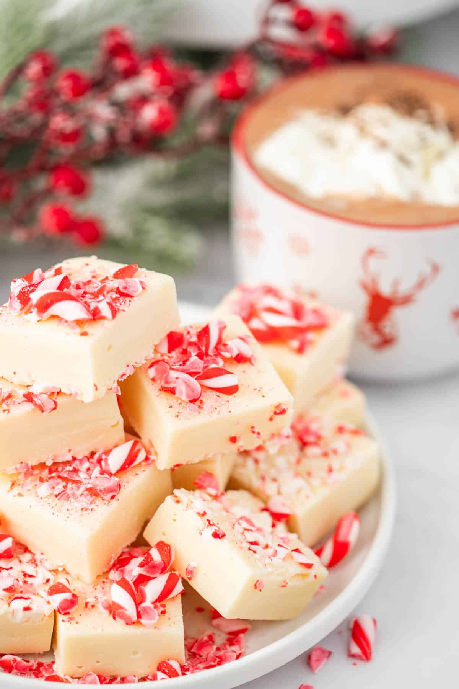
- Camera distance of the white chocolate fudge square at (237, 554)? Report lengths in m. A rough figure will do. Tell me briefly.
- Approximately 0.21 m.
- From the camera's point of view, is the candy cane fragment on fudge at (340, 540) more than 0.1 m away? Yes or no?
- Yes
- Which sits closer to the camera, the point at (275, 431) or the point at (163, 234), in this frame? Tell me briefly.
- Closer: the point at (275, 431)
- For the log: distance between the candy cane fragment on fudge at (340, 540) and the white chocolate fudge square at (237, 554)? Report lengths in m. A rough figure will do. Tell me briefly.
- About 0.03 m, straight-line.
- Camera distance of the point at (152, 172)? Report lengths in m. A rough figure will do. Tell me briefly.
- Close to 0.31 m.
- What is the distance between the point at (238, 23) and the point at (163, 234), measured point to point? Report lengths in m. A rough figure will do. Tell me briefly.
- Best guess: 0.06 m.
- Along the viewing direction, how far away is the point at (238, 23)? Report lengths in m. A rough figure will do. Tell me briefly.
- Around 0.30 m.
